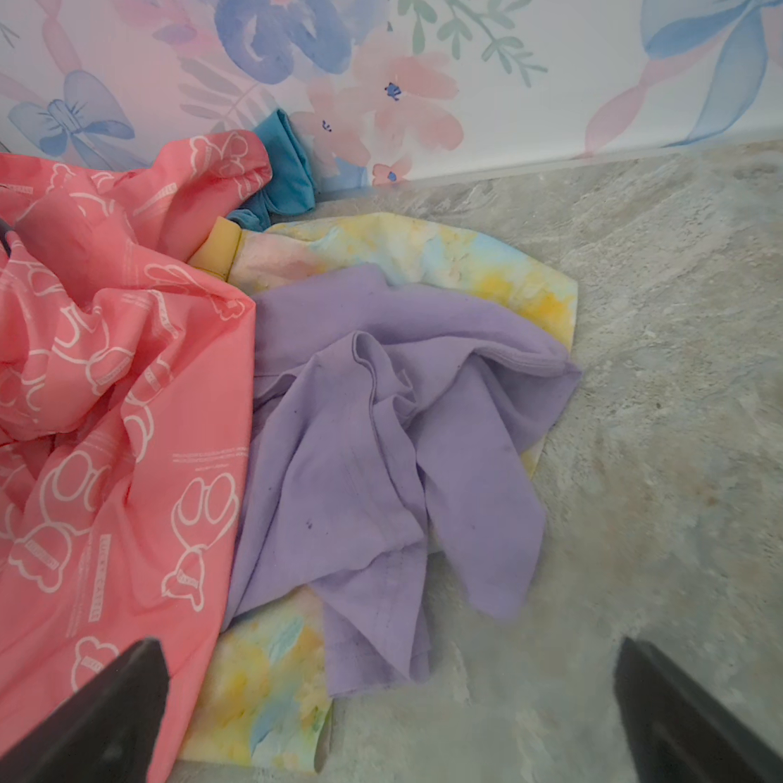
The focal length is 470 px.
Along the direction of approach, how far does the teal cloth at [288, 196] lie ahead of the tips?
39cm.
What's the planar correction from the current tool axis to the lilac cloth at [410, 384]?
1cm to the right / 2cm down.
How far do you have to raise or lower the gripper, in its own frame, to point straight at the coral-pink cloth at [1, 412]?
4cm down.
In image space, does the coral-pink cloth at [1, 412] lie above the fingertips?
Yes.
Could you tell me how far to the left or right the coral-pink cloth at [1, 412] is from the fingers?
21cm to the left.
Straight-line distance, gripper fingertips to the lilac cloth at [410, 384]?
17cm.
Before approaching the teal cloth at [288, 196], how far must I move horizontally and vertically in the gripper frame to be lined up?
9cm to the left / 5cm up.
